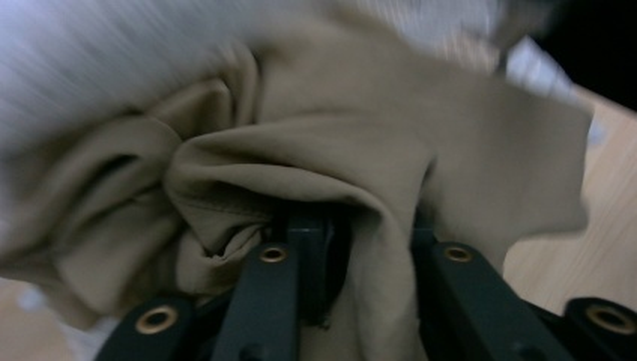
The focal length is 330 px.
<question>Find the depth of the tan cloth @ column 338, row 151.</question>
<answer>about 7.8 cm</answer>
